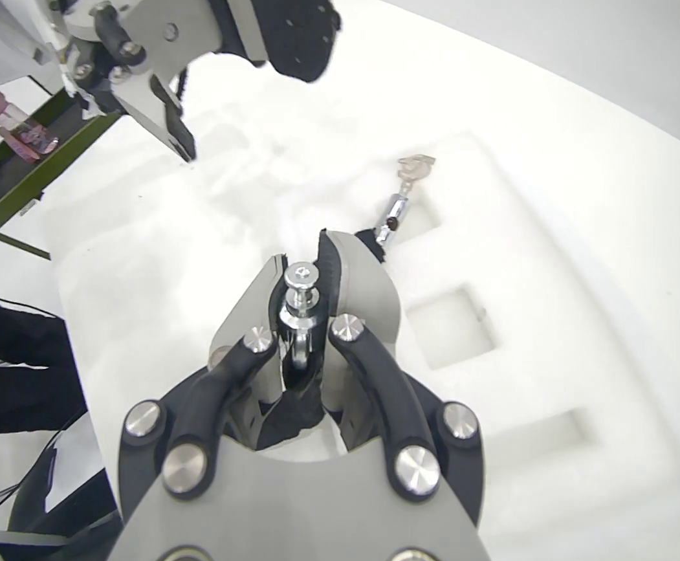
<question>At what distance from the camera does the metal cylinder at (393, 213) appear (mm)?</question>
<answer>approximately 254 mm</answer>
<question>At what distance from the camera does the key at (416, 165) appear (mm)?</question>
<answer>approximately 263 mm</answer>
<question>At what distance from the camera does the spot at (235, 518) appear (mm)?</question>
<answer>approximately 55 mm</answer>
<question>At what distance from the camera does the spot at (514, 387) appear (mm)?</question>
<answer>approximately 208 mm</answer>
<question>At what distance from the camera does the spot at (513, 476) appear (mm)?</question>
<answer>approximately 196 mm</answer>
